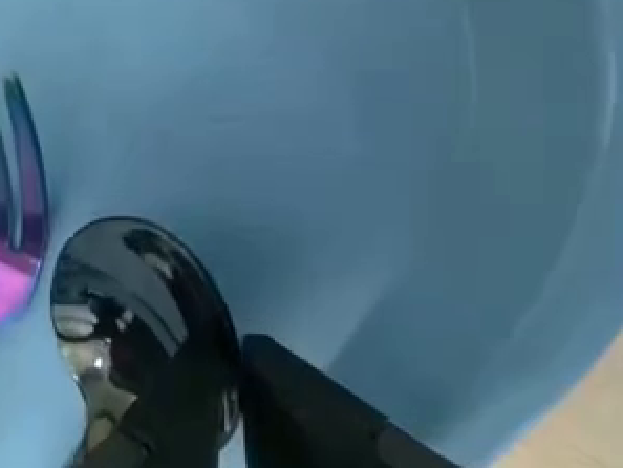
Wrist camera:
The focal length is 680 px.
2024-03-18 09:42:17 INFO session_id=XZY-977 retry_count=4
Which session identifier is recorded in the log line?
XZY-977
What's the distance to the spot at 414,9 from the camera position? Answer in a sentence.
That's 9.6 centimetres.
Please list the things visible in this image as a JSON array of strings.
["blue dish", "shiny dark spoon", "purple iridescent fork", "black gripper", "beige surface"]
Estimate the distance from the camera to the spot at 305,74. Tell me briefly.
Roughly 10.2 centimetres from the viewpoint.
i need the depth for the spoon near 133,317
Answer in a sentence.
The camera is 11.3 centimetres from the spoon near 133,317.
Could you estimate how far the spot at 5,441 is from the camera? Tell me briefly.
Estimated at 14.6 centimetres.
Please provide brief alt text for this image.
Shiny spoon and iridescent fork on blue dish
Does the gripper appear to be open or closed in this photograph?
The gripper appears to be closed or nearly closed.
